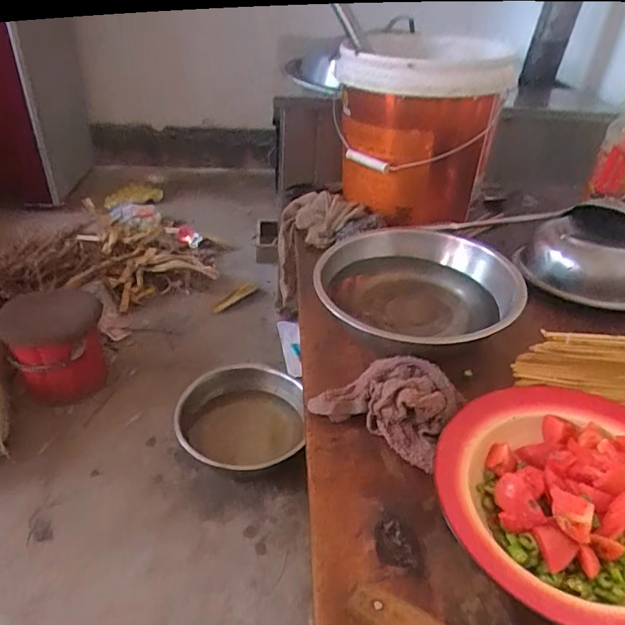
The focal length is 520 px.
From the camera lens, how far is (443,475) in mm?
434

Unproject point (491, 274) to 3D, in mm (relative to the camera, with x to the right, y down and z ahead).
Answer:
(203, -43, 594)

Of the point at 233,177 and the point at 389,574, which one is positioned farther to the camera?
the point at 233,177

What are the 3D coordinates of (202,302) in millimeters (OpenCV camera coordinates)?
(-301, -27, 1427)

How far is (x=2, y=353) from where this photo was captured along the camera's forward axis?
1.178 meters

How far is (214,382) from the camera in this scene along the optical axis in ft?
3.877

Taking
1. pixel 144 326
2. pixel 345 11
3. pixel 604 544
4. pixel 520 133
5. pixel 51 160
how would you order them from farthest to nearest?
pixel 51 160, pixel 144 326, pixel 520 133, pixel 345 11, pixel 604 544

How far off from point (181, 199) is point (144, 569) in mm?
1021

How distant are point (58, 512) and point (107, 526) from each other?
10.5 cm

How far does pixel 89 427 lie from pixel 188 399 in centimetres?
24.1

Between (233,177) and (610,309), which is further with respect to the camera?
(233,177)

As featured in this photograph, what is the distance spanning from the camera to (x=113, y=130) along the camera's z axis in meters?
1.642

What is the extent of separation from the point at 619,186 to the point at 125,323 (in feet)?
3.652

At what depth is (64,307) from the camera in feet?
3.997

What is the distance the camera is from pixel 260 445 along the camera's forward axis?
3.811ft

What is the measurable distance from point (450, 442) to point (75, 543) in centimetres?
86.7

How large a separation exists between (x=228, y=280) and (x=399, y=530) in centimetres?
110.7

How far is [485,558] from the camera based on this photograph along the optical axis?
387 millimetres

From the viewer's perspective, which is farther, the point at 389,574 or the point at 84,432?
the point at 84,432

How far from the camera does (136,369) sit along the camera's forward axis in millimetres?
1228

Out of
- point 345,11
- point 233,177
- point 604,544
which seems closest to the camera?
point 604,544

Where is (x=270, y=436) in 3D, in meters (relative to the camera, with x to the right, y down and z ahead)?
(-0.094, 0.277, 1.166)

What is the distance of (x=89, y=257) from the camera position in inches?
54.23
